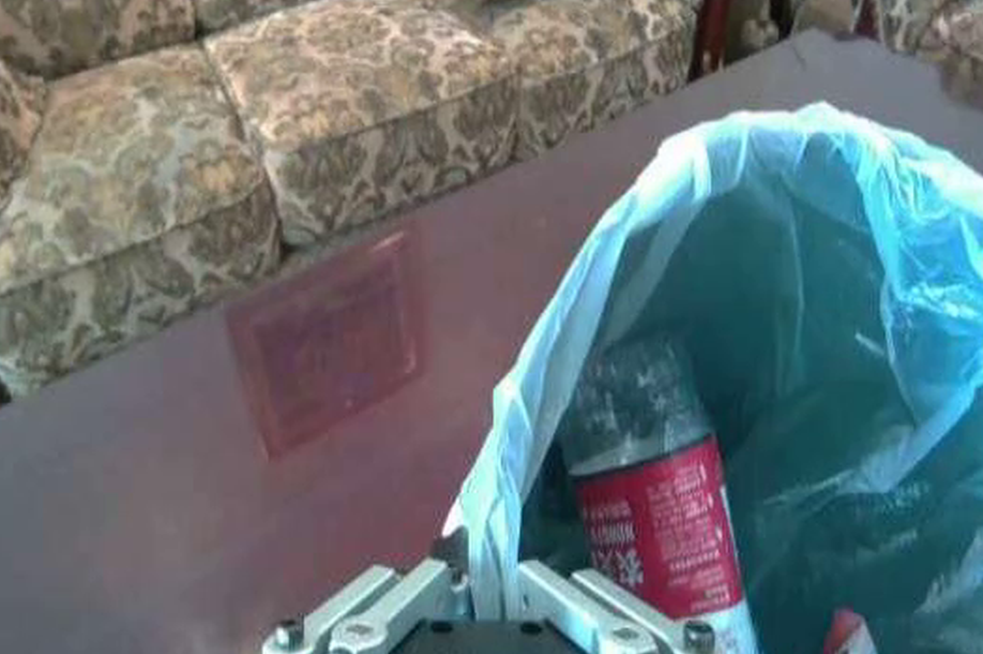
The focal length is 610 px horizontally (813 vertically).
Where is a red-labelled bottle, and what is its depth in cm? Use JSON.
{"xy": [657, 503], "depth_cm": 25.5}
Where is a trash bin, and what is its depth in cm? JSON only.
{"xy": [809, 323], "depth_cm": 27.0}
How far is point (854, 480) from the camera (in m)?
0.277
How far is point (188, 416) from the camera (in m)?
0.672
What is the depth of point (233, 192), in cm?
110.8
